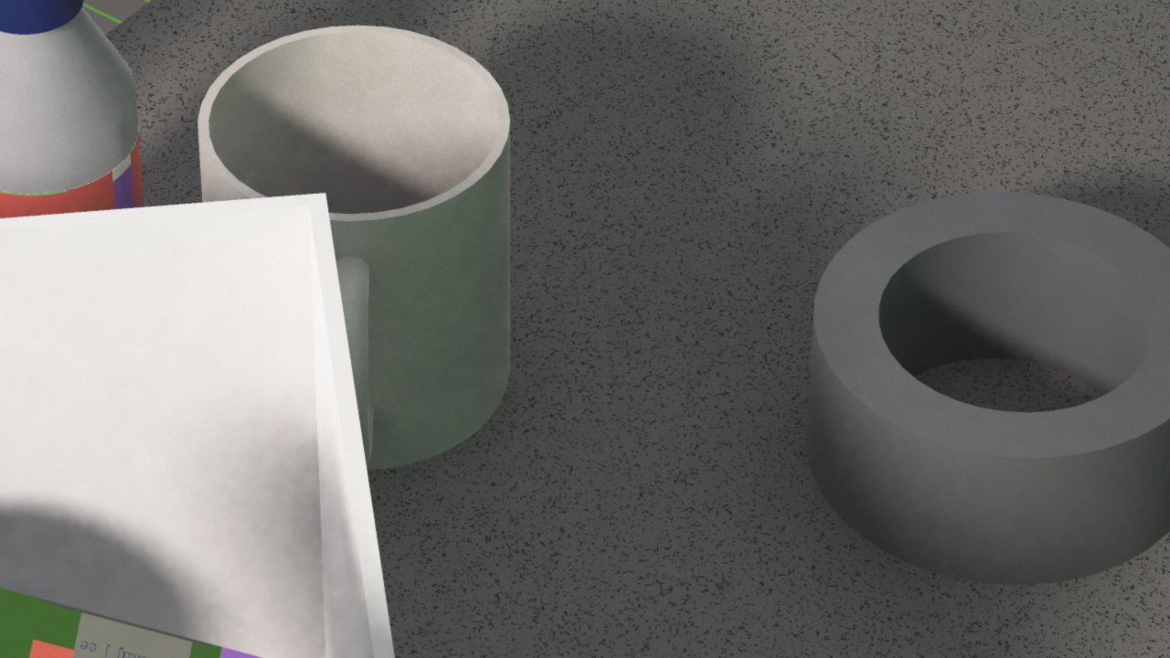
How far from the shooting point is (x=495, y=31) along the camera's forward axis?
4.726 ft

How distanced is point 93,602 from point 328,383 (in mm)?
134

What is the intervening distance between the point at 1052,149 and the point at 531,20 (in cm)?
17.2

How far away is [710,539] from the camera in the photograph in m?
1.268

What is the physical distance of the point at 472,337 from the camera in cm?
127.5

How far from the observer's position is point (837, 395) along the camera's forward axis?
1251 mm

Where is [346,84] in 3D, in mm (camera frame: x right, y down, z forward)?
(-68, -70, 1301)

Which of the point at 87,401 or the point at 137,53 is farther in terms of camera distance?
the point at 137,53

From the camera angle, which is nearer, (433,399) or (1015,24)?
(433,399)

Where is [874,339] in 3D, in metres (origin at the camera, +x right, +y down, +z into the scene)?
(0.080, 0.003, 1.260)

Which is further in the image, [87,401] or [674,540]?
[674,540]

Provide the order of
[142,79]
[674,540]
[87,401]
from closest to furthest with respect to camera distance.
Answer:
[87,401] < [674,540] < [142,79]

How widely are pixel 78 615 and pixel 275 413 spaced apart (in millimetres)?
232

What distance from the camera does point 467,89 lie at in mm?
1284

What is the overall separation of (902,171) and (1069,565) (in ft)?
0.594

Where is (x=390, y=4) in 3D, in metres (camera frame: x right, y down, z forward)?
(-0.062, -0.104, 1.450)

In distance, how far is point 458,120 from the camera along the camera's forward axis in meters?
1.295

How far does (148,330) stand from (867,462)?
0.227 m

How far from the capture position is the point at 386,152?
1317 millimetres

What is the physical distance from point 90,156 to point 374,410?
0.108m

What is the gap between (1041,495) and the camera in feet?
4.048

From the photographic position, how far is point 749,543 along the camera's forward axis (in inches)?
49.89

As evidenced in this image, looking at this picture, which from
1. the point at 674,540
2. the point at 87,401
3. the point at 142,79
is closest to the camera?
the point at 87,401
